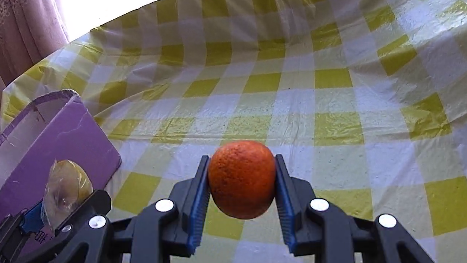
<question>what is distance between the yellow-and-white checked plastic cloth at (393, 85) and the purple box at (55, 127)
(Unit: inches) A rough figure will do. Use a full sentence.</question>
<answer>Going straight from the yellow-and-white checked plastic cloth at (393, 85) to the purple box at (55, 127) covers 17 in.</answer>
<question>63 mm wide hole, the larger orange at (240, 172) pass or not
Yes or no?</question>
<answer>yes</answer>
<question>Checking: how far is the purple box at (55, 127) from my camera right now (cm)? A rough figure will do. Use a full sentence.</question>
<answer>In this image, the depth of the purple box at (55, 127) is roughly 19 cm.</answer>
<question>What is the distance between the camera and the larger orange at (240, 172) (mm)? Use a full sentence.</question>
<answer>From the lens, the larger orange at (240, 172) is about 96 mm away.</answer>
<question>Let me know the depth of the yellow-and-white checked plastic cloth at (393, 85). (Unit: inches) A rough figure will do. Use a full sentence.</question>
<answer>In this image, the depth of the yellow-and-white checked plastic cloth at (393, 85) is roughly 10 in.</answer>
